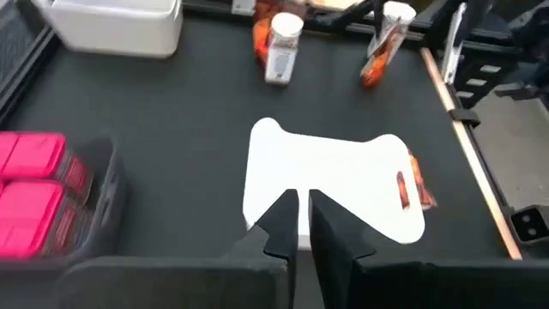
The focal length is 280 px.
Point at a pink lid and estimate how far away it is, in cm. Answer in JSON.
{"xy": [29, 198], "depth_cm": 24.4}
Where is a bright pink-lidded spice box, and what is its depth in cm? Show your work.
Pixel: (43, 217)
Edge pixels: (44, 182), (44, 256)
Span in the image = 256 − 182 = 74 px
Real span ≈ 6.6 cm
Depth = focal length × real span / span in the image = 280 × 6.6 / 74 = 25.0 cm
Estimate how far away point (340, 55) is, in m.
0.56
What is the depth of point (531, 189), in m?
1.54
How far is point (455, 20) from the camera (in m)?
0.56
